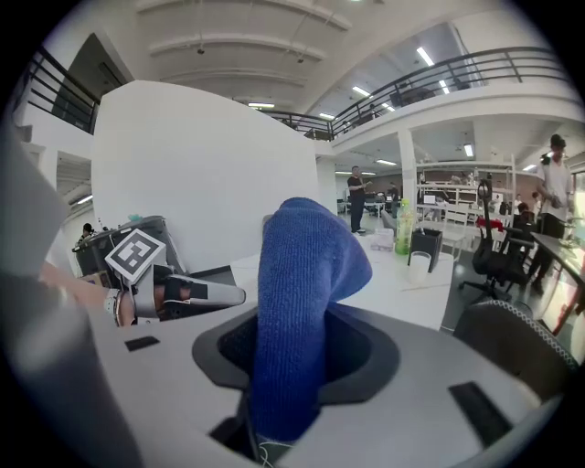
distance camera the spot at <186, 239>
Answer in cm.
169cm
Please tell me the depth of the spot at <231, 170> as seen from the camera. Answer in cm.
180cm
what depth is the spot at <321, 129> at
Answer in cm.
409cm
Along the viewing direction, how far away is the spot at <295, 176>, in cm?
228cm
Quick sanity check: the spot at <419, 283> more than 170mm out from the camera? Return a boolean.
true
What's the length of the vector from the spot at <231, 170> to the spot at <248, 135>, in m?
0.62m
